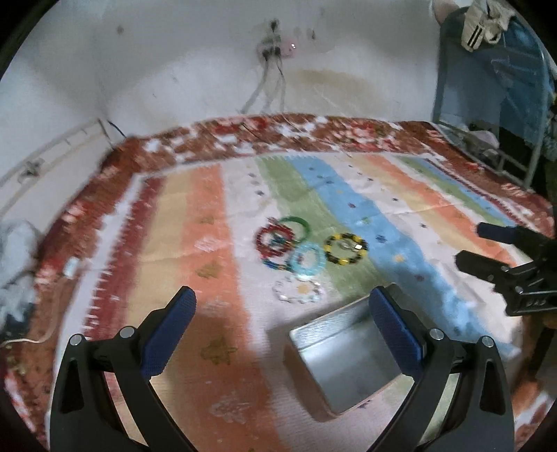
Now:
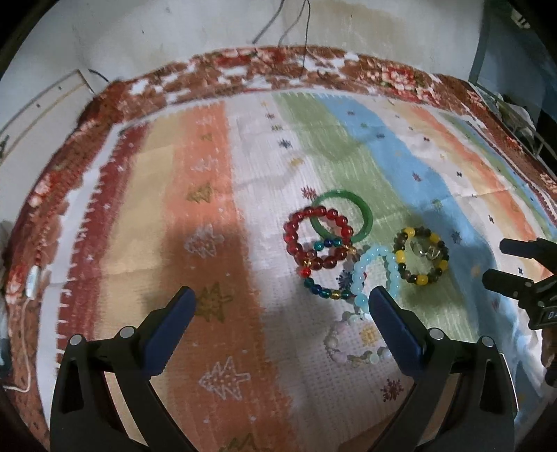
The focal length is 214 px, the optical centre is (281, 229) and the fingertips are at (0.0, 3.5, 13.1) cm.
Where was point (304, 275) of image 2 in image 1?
[264, 259]
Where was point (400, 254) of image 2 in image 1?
[326, 247]
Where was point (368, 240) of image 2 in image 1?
[306, 241]
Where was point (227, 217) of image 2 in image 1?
[222, 231]
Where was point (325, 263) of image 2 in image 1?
[277, 252]
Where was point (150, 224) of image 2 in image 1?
[172, 235]
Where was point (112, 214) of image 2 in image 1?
[144, 232]
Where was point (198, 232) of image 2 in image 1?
[204, 239]
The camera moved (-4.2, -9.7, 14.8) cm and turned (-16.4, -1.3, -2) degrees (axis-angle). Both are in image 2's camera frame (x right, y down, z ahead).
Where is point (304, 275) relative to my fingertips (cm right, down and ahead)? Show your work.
Same point in image 1: (264, 259)
Lens distortion: small
With the camera's turn undone = (264, 259) rotated by (16.4, 1.3, 2) degrees = (269, 197)
Shift in y = 197 − 275 = -78 px
Pixels from centre = 197 − 229 = -32 px
Depth = (focal length × move down − pixels from centre × move ahead) / shift = (214 × (-9.7) − (-32) × 14.8) / (-78) = (-2075.8 − (-473.6)) / (-78) = -1602.2 / (-78) = 20.5 cm
Right of the camera = (x − centre x) × depth / focal length = (304 − 281) × 20.5 / 214 = 2.2 cm
Down from the camera = (y − centre y) × depth / focal length = (275 − 229) × 20.5 / 214 = 4.4 cm
From the fingertips = (right, down, depth) − fingertips = (2.2, 4.4, 20.5) − (0.0, 3.5, 13.1) = (2.2, 0.9, 7.4) cm
Would closing now pinch that exact spot? no
